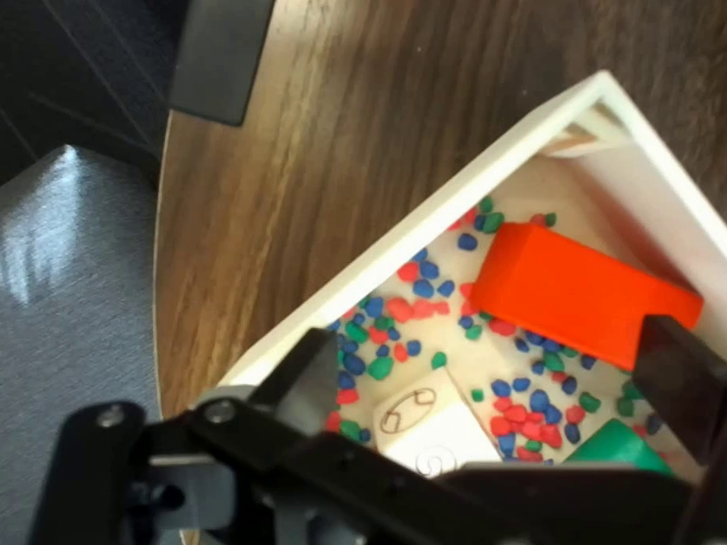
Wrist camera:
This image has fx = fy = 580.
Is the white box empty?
No, there are blocks and small colored pieces inside it.

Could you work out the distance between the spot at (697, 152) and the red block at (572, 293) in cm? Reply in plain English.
approx 7.4 cm

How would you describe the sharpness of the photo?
Slightly soft and grainy

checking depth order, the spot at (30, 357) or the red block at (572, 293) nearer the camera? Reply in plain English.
The red block is in front.

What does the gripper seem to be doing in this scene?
It seems to be reaching into a white box to pick up a block.

